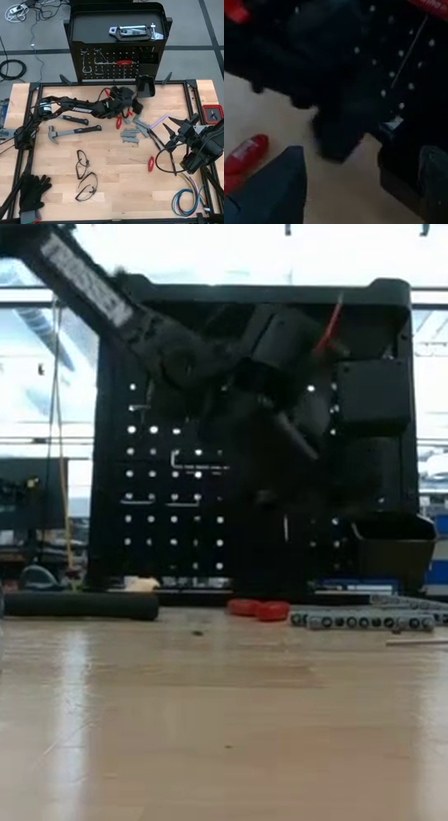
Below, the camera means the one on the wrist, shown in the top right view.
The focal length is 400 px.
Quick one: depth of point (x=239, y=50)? 30.7 cm.
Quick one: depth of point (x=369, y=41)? 54.8 cm.
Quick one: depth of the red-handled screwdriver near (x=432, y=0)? 44.7 cm.
